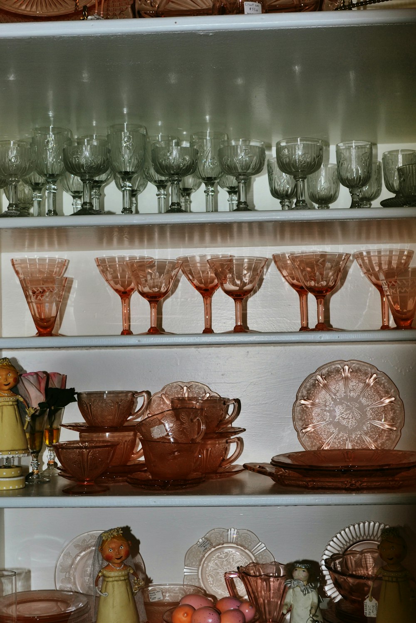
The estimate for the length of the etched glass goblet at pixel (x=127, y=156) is 15 cm.
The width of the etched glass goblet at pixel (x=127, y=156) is 5 cm.
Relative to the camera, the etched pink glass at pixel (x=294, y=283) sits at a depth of 167 cm.
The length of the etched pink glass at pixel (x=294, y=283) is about 14 cm.
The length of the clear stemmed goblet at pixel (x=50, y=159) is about 15 cm.
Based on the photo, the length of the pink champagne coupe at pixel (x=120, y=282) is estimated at 14 cm.
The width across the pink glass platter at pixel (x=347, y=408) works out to 19 cm.
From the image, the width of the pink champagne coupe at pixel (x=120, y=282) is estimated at 9 cm.
